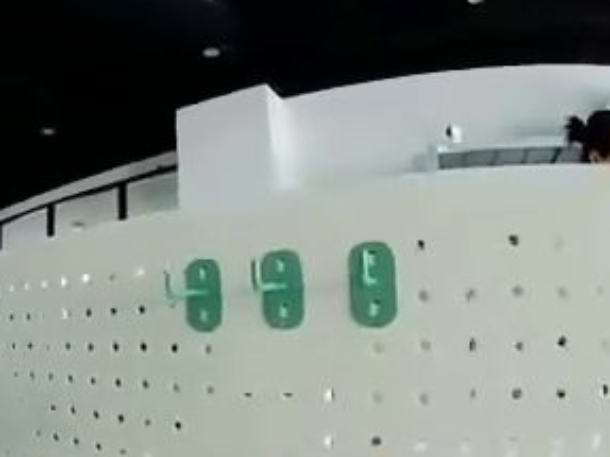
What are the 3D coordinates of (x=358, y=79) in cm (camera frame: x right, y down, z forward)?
(41.2, -104.8, 305.8)

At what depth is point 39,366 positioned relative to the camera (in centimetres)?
30.9

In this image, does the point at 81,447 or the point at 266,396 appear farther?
the point at 81,447

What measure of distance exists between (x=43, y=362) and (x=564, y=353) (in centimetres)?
36.8

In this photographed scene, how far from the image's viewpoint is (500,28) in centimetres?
244.1

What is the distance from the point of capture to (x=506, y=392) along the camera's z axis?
0.21 m

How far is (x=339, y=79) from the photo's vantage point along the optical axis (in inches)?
120.78

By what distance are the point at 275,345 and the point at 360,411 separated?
6.1 cm

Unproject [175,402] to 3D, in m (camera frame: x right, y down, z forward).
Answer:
(-0.081, 0.112, 0.265)

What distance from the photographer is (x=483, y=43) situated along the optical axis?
258.9cm

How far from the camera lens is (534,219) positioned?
0.714 ft

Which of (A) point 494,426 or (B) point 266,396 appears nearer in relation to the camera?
(A) point 494,426

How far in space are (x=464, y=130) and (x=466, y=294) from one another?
2737 mm

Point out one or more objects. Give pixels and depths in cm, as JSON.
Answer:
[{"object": "pegboard", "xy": [421, 436], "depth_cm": 21.7}]

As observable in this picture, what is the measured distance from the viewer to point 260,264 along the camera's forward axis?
260 millimetres

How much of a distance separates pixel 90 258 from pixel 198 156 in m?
2.84

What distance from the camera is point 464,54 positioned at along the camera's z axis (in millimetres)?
2708

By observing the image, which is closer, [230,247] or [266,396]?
[266,396]
